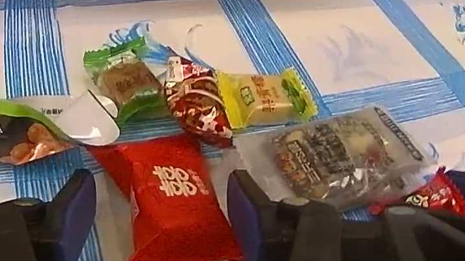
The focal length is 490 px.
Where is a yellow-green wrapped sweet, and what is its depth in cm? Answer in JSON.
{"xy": [264, 97], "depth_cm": 20.9}
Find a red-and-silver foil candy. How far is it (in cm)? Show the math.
Pixel: (196, 100)
Endpoints: (168, 109), (221, 95)
Size in pixels = √((221 − 168)² + (109 − 95)²) = 55 px
Real size ≈ 2.3 cm
Distance = focal length × real size / size in pixels = 490 × 2.3 / 55 = 20.5 cm
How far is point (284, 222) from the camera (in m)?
0.10
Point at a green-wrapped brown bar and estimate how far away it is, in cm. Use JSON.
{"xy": [126, 81], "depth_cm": 20.6}
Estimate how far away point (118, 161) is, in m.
0.16
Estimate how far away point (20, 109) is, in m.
0.17
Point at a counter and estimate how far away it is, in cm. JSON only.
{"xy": [404, 15], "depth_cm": 29.9}
